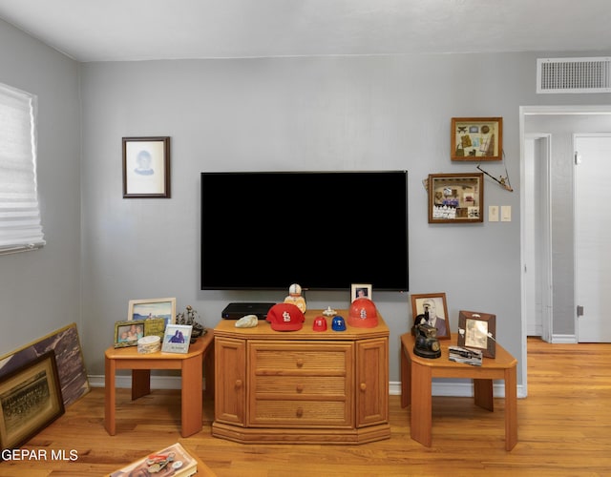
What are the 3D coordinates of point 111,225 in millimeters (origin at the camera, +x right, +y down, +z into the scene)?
(-1465, -97, 2684)

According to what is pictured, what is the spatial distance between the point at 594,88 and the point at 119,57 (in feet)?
11.2

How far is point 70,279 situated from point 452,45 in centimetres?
317

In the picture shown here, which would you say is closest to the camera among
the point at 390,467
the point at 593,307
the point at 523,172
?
the point at 390,467

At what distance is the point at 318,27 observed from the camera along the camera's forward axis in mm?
2188

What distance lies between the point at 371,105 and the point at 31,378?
9.29ft

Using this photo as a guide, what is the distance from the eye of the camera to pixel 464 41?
2.37 m

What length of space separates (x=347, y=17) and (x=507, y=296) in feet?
7.03

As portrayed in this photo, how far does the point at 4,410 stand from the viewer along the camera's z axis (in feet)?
6.40

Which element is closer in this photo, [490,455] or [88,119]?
[490,455]

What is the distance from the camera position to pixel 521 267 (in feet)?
8.36

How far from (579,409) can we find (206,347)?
2505 millimetres

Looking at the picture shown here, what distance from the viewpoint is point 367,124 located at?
8.43ft

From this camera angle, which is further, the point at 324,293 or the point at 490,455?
the point at 324,293

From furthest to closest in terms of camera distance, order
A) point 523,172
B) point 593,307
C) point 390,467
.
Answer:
point 593,307 > point 523,172 > point 390,467

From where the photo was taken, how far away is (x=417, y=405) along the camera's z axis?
2.05 metres

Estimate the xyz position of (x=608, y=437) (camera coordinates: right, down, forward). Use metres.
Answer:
(1.78, 1.17, 2.08)

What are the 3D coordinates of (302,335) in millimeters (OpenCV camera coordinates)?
(-20, 566, 2080)

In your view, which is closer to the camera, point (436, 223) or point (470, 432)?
point (470, 432)

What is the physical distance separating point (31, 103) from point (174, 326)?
5.56 feet

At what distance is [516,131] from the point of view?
2.54 metres

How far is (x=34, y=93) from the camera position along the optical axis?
7.57ft

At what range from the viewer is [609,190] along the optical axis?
11.9 feet
